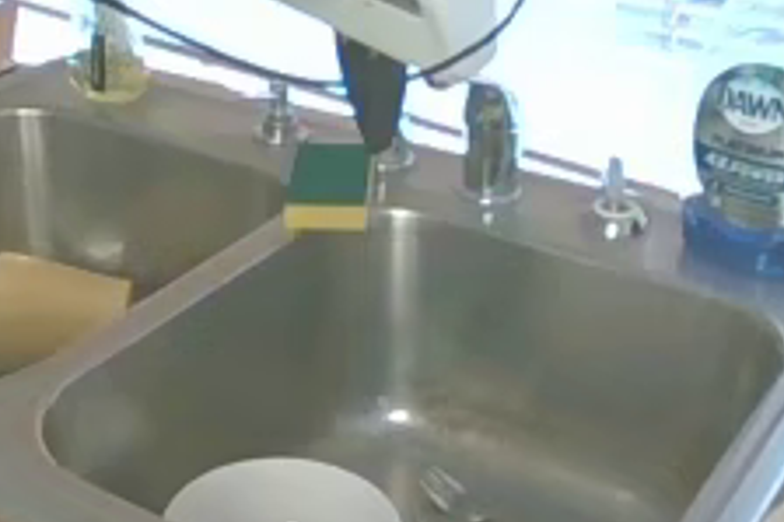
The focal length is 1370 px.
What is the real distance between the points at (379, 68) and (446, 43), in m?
0.09
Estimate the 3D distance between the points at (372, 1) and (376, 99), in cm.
8.4
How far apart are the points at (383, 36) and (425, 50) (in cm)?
3.8
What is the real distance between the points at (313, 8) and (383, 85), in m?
0.07
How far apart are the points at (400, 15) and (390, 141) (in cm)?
13.5
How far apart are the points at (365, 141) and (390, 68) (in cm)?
6.9
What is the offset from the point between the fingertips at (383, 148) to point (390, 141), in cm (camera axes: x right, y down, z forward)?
0.4, -0.5, -0.9
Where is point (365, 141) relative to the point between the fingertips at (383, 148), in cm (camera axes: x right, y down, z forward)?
-1.2, -0.5, -0.9
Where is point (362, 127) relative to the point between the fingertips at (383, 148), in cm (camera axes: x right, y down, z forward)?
-1.5, -1.4, -1.4
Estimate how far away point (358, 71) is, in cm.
90.0
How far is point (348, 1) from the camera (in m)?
0.86
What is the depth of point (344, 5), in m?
0.86
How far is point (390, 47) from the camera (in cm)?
84.5
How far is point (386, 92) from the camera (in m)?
0.90
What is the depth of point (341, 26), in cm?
87.6
